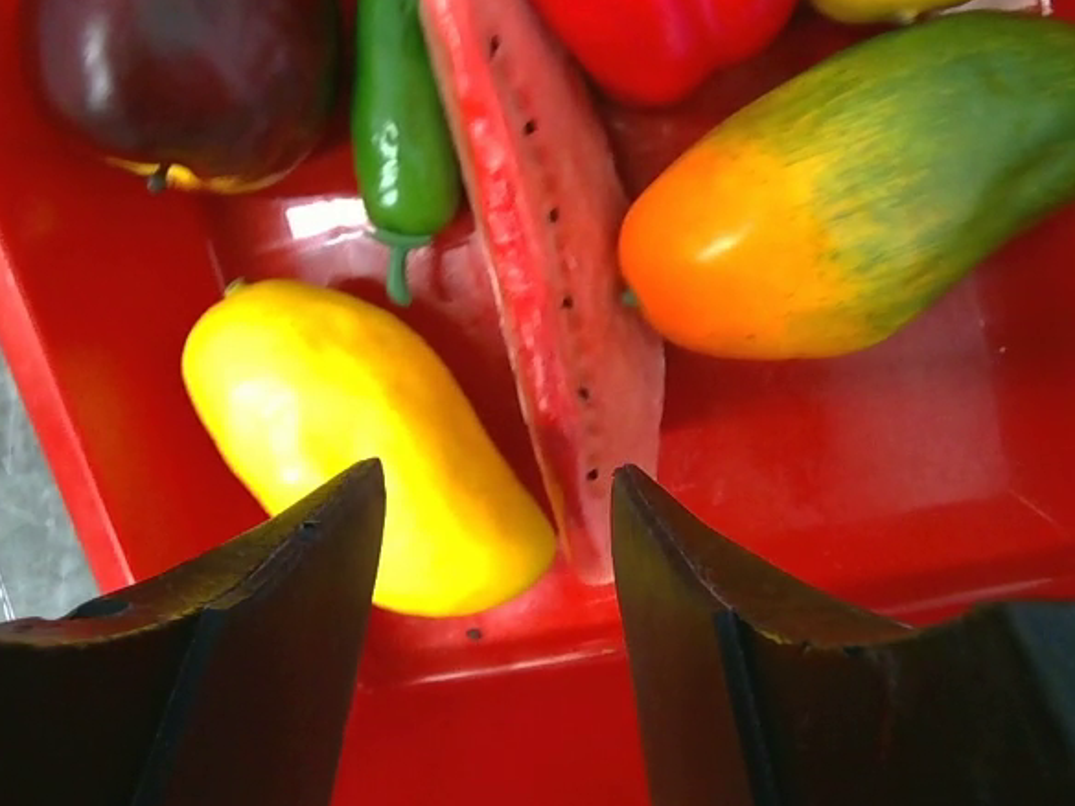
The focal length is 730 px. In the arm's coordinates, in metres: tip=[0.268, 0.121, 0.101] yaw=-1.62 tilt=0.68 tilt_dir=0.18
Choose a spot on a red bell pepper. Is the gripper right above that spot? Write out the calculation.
Red bell pepper: at (648, 23)
Going straight down, the gripper lands at: (519, 443)
Error right in the image ≈ 0.027 m
Error up in the image ≈ 0.095 m
Image right, in the arm's axes = (cos(yaw), sin(yaw)) = (cos(-1.62), sin(-1.62)) = (-0.049, -0.999)
Image up, in the arm's axes = (-sin(yaw), cos(yaw)) = (0.999, -0.049)
Move = error right · image right + error up · image up = 0.027 · (-0.049, -0.999) + 0.095 · (0.999, -0.049) = (0.094, -0.032) m
Goal = tip + move = (0.268, 0.121) + (0.094, -0.032) = (0.362, 0.089) m
Length of the move = √(0.094² + (-0.032)²) = 0.099 m
Lined up (within 0.02 m)? 0.099 ≥ 0.02, so no
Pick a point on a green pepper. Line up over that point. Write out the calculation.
Green pepper: at (404, 151)
Going straight down, the gripper lands at: (519, 443)
Error right in the image ≈ -0.038 m
Error up in the image ≈ 0.072 m
Image right, in the arm's axes = (cos(yaw), sin(yaw)) = (cos(-1.62), sin(-1.62)) = (-0.049, -0.999)
Image up, in the arm's axes = (-sin(yaw), cos(yaw)) = (0.999, -0.049)
Move = error right · image right + error up · image up = -0.038 · (-0.049, -0.999) + 0.072 · (0.999, -0.049) = (0.074, 0.034) m
Goal = tip + move = (0.268, 0.121) + (0.074, 0.034) = (0.342, 0.155) m
Length of the move = √(0.074² + 0.034²) = 0.081 m
Lined up before the move (within 0.02 m)? 0.081 ≥ 0.02, so no
